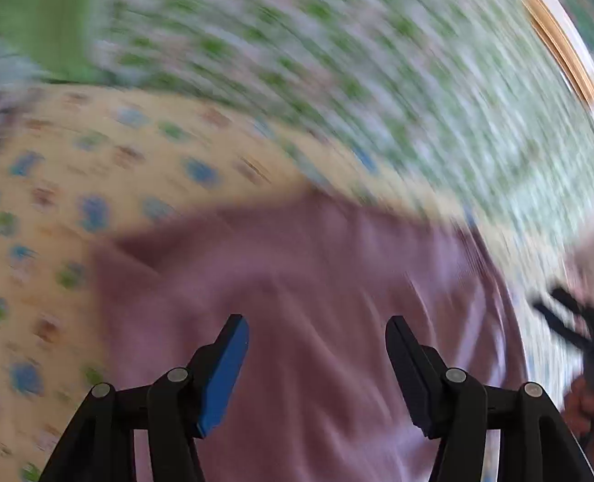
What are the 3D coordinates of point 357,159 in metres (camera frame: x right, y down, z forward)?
(0.073, -0.100, 0.328)

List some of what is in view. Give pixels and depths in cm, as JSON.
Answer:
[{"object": "green-and-white patterned cover", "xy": [345, 55], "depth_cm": 24.4}, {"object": "mauve-pink small garment", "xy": [323, 287], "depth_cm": 23.6}]

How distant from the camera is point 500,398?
58 millimetres

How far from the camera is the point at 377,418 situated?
19.7 centimetres

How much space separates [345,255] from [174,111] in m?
0.227

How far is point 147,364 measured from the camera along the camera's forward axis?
164 mm

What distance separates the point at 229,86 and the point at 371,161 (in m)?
0.194

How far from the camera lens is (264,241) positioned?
0.740ft

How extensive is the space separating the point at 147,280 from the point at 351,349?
0.562 ft

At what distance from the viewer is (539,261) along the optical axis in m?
0.474

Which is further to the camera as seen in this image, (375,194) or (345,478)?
(375,194)

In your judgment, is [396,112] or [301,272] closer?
[301,272]

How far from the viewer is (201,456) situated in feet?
0.445

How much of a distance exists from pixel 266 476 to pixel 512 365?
0.344m

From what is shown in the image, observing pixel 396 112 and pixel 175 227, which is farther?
pixel 396 112

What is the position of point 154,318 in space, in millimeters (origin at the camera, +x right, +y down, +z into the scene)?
(-101, 53, 174)

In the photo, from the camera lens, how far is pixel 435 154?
0.358 metres

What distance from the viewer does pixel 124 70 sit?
9.00 inches
